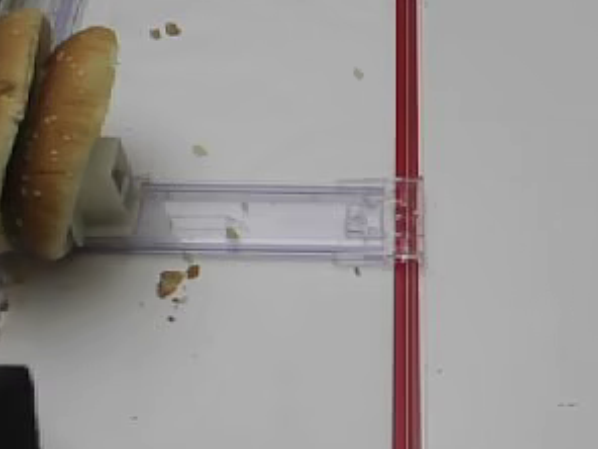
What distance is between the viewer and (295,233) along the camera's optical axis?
400 millimetres

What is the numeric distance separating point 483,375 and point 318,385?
0.061 metres

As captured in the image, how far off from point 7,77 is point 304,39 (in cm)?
16.6

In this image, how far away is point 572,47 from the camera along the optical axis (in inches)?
17.81

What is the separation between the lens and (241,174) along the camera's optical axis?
0.417 meters

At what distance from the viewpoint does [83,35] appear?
35.0 cm

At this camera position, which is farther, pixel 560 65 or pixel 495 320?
pixel 560 65

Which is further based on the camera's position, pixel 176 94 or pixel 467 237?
pixel 176 94

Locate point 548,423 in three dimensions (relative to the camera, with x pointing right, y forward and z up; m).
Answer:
(0.089, 0.350, -0.071)

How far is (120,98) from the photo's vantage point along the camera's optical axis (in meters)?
0.446

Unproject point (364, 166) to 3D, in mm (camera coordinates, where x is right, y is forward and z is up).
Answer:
(28, 418, 24)

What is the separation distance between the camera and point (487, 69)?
0.447 metres

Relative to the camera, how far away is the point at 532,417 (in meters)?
0.351

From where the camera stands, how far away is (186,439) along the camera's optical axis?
0.355 m

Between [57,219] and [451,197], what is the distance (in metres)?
0.158

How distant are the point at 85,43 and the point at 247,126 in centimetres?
10.2

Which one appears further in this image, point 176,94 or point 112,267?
point 176,94

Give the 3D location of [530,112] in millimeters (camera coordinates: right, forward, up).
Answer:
(103, 431, 50)

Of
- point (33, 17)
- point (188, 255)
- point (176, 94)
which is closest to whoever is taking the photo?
point (33, 17)

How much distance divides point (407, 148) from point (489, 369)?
0.108 m

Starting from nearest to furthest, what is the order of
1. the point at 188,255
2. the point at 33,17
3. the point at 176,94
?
the point at 33,17 → the point at 188,255 → the point at 176,94

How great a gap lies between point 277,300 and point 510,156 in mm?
119

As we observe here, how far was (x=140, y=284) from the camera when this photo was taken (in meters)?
0.389
